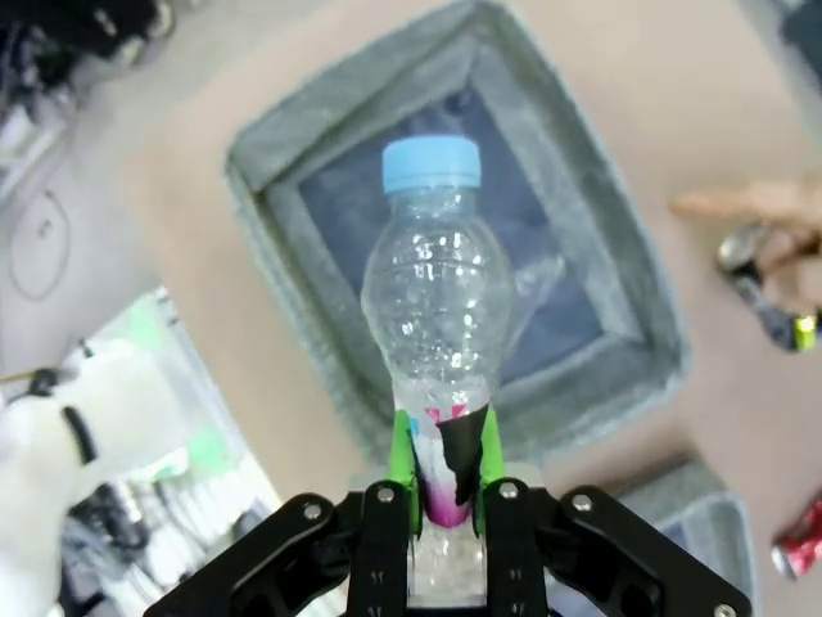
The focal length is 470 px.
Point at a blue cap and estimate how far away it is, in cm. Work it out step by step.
Pixel: (420, 161)
Opposite edges: (383, 165), (479, 159)
Span in pixels = sqrt((479 - 383)^2 + (165 - 159)^2) = 96 px
Real span: about 2.9 cm
Depth = focal length * real span / span in pixels = 470 * 2.9 / 96 = 14.2 cm
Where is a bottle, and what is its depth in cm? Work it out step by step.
Pixel: (438, 286)
Opposite edges: (397, 142), (480, 455)
Span in pixels = sqrt((480 - 397)^2 + (455 - 142)^2) = 324 px
Real span: about 9.5 cm
Depth = focal length * real span / span in pixels = 470 * 9.5 / 324 = 13.8 cm
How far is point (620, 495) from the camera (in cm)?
33.9
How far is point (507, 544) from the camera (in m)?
0.095
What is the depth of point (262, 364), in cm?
37.6
